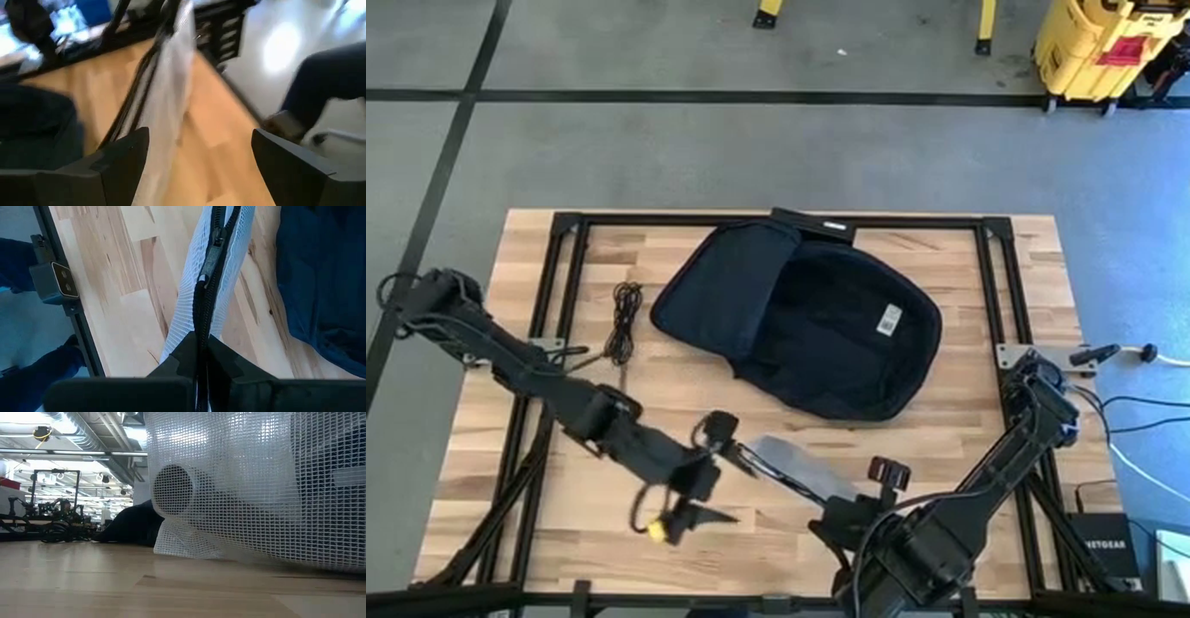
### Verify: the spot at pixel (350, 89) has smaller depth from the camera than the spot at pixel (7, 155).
no

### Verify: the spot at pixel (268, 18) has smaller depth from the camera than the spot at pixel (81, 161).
no

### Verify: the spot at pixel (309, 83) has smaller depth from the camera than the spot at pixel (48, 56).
no

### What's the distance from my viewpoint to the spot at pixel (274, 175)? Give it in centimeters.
about 8.3 centimeters

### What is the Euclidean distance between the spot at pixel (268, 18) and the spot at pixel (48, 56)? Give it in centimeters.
about 191.7 centimeters

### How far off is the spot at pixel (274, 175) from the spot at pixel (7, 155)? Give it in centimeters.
about 46.4 centimeters

